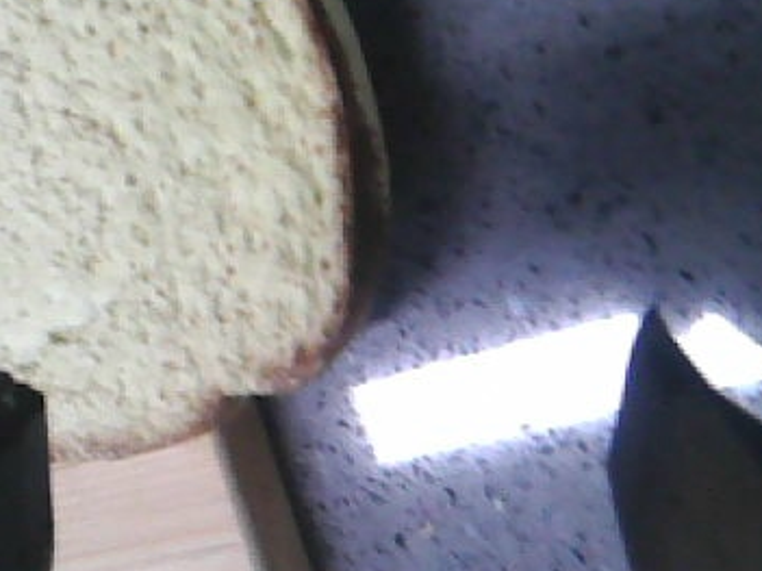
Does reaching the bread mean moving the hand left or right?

left

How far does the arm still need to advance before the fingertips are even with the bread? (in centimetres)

9.5 centimeters

